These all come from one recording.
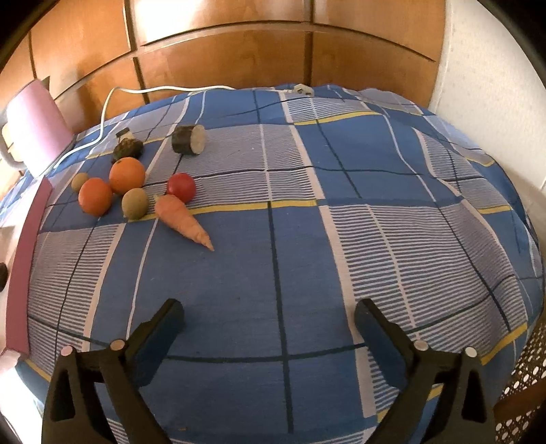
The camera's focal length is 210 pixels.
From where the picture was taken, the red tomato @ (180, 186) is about 15.3 centimeters away.
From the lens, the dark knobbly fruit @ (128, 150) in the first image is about 20.3 centimeters away.
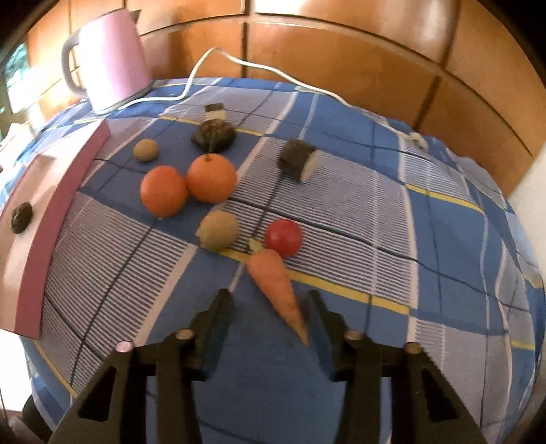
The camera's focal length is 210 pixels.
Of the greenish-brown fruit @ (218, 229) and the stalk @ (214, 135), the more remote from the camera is the stalk.
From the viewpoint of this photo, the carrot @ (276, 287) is 11.8 centimeters away.
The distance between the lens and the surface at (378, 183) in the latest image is 20.0 centimeters.
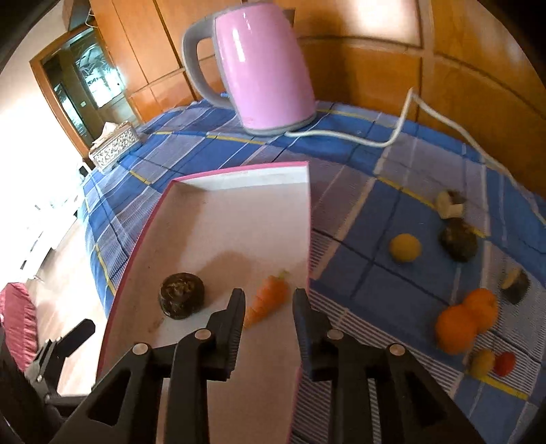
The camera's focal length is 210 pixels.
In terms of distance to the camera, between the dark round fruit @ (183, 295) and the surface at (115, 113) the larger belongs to the surface at (115, 113).
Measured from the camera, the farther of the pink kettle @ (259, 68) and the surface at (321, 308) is the pink kettle @ (259, 68).
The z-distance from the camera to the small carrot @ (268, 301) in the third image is 15.4 centimeters.
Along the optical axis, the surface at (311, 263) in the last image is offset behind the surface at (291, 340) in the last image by 3.5 centimeters.
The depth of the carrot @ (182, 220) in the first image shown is 13.6 centimeters.
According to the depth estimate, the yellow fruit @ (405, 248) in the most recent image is 15.4 centimeters from the camera.
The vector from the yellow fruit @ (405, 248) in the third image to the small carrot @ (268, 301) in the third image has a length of 12.5 centimeters.
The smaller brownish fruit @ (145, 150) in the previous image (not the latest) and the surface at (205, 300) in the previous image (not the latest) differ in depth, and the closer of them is the surface at (205, 300) in the previous image (not the latest).
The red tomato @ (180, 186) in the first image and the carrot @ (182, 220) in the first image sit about 3.4 centimeters from each other.
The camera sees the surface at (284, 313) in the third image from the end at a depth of 10.8 centimeters.
